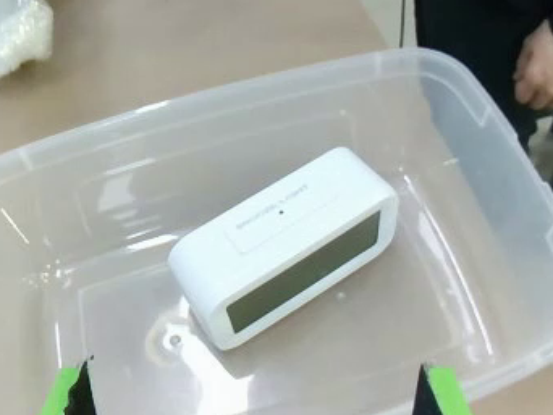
Can you estimate how far the bare clock at (283, 241) is from the point at (367, 94) (millimeters)? 116
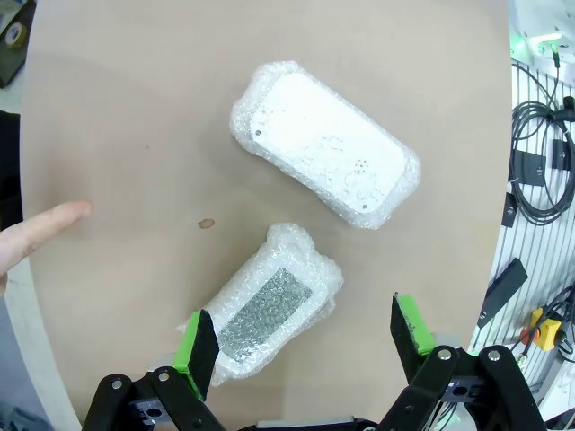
Can you estimate how far the grey-faced wrapped clock at (265, 310) is from the white wrapped clock at (323, 145) (millimeters)? 158
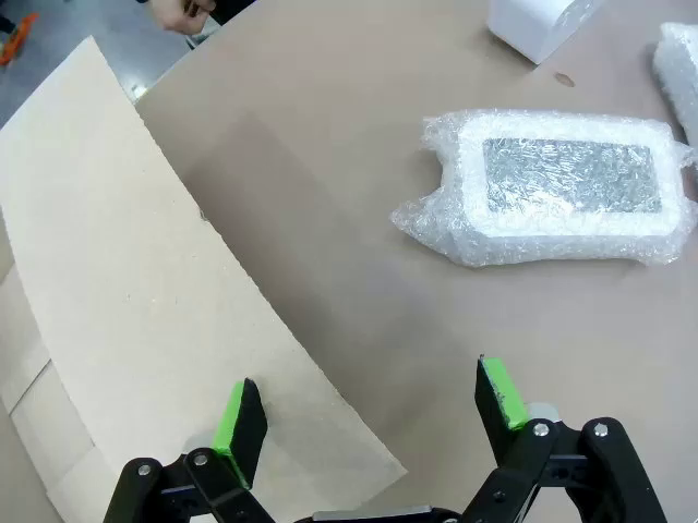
Can you estimate how far the silvery wrapped clock at (563, 184) is from the point at (326, 104) (millimeters)? 171
